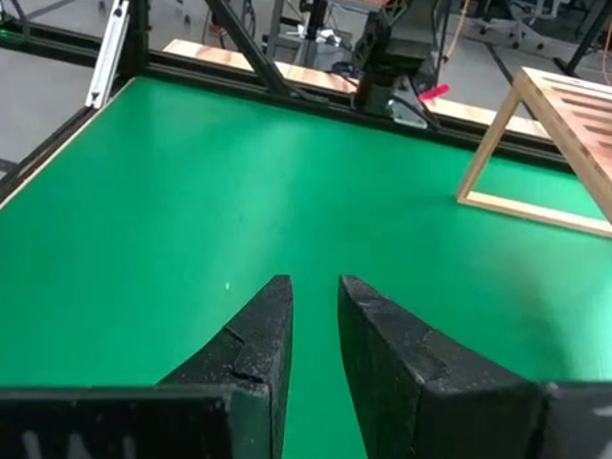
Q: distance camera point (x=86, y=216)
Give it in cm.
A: 40.5 cm.
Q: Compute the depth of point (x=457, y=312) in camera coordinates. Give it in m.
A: 0.413 m.
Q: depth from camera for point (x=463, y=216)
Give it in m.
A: 0.534 m.
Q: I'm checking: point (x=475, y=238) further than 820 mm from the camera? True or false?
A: False.
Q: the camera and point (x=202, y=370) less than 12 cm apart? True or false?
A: True.
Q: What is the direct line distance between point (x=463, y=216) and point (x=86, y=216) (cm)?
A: 42.4 cm.
